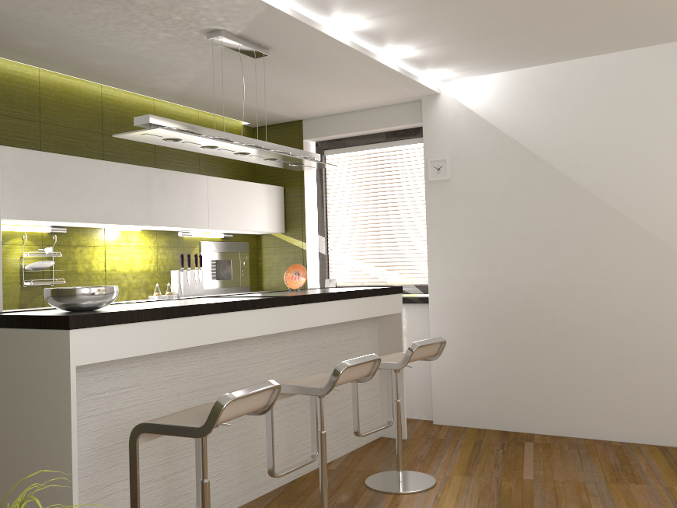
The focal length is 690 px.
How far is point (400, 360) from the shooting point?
398cm

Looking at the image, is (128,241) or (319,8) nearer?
(319,8)

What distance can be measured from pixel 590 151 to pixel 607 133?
0.55 ft

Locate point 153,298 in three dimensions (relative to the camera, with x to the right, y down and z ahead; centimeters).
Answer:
(-142, 34, 528)

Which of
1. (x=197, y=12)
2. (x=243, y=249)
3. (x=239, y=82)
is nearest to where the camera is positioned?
(x=197, y=12)

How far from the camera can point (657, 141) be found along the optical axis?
474 centimetres

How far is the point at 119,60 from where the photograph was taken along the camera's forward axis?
14.5 feet

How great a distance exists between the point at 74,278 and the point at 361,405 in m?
2.22

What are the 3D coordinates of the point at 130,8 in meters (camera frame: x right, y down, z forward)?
(-1.08, -1.28, 3.57)

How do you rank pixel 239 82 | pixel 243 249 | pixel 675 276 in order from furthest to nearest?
pixel 243 249 → pixel 239 82 → pixel 675 276

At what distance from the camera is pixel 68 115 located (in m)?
4.83

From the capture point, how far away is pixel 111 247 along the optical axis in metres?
5.12

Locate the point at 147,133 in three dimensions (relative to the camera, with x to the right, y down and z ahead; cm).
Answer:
(-95, -60, 344)

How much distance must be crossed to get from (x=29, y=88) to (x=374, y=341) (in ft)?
9.76

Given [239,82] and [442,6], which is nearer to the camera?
[442,6]

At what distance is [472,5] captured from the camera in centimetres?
392

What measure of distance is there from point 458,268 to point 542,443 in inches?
57.1

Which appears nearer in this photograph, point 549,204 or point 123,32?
point 123,32

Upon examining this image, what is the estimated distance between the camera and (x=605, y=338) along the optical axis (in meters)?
4.91

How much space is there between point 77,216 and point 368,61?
217 cm

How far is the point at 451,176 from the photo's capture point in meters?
5.51

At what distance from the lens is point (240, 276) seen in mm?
6378

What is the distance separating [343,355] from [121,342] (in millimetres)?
2184
